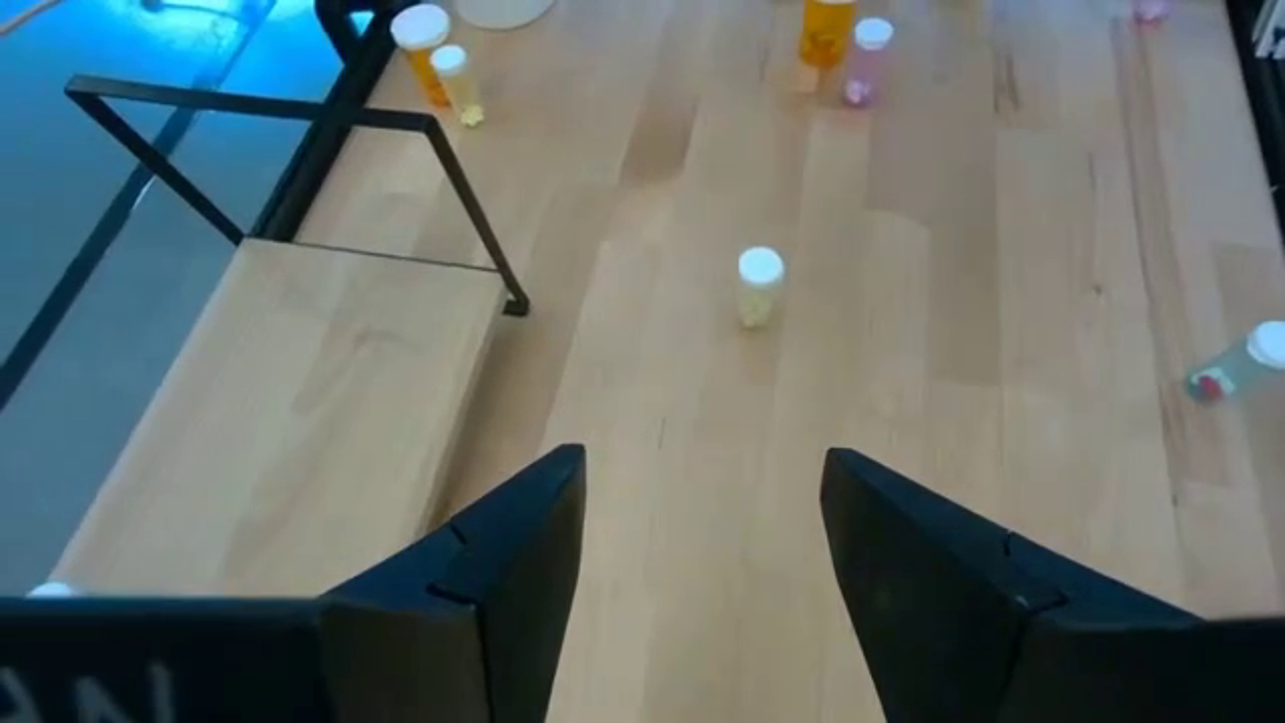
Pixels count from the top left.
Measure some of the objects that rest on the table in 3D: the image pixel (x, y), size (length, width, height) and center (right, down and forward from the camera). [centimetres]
1. small clear vial: [761, 270]; [2.6, 2.4, 6.2]; [7.3, -4.3, 42.0] cm

